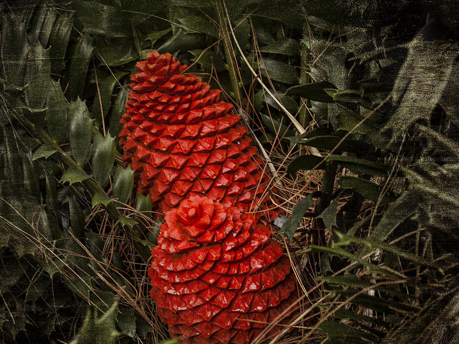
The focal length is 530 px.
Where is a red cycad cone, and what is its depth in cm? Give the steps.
Location: (187, 140)
Edge pixels: (132, 75), (270, 217)
Apparent size = √((270 − 132)² + (217 − 75)²) = 198 px
Actual size ≈ 28.0 cm
Distance = focal length × actual size ÷ apparent size = 530 × 28.0 ÷ 198 = 74.9 cm
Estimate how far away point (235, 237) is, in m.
0.679
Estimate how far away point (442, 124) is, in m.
0.591
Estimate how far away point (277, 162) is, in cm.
84.7
